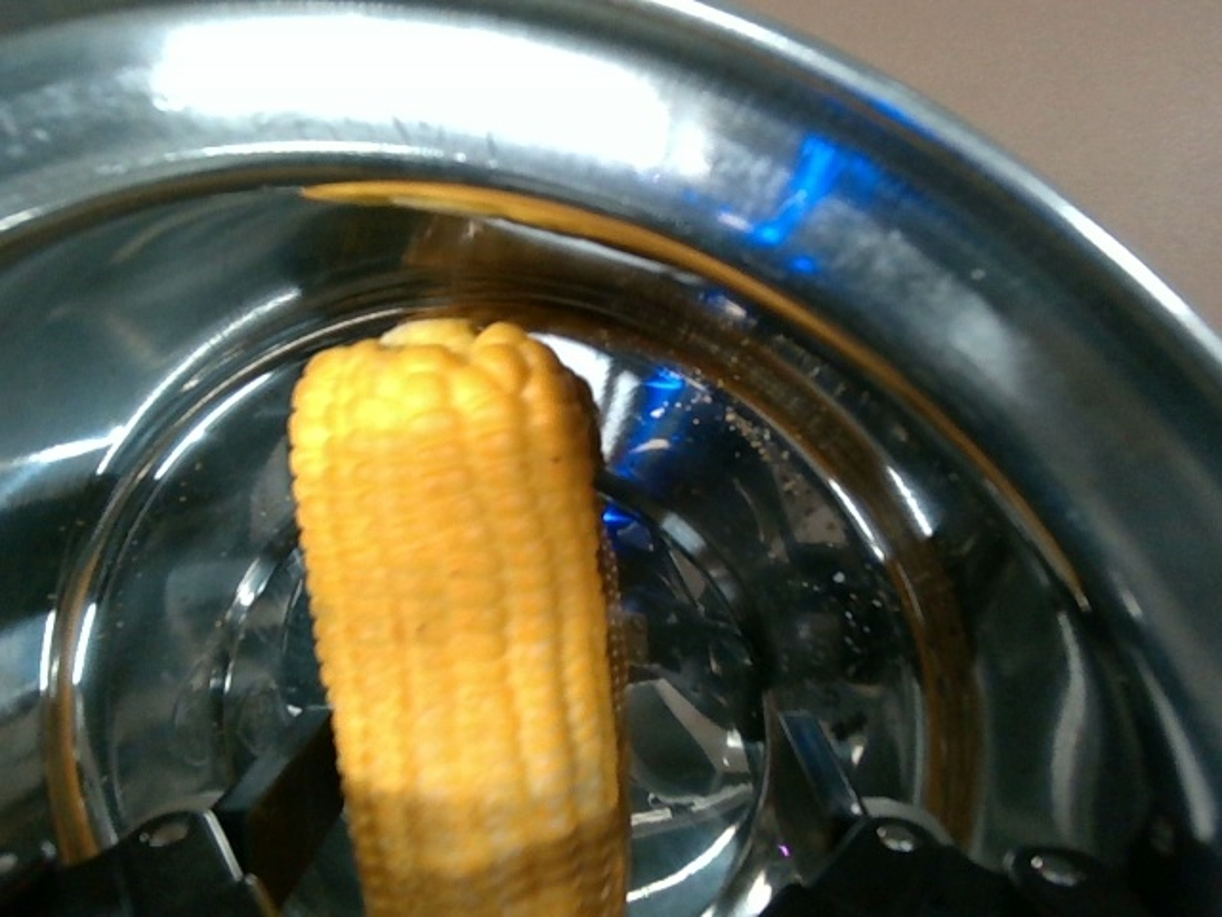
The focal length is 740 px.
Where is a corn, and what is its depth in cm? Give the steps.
Location: (443, 440)
Edges: (318, 642), (606, 606)
Apparent span = sqrt((606 - 318)^2 + (642 - 606)^2) = 290 px
Actual span ≈ 5.0 cm
Depth = focal length * actual span / apparent span = 740 * 5.0 / 290 = 12.8 cm
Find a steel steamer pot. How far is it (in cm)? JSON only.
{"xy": [909, 486], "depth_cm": 15.1}
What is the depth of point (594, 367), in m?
0.17
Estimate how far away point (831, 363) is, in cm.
9.7
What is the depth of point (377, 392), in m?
0.12
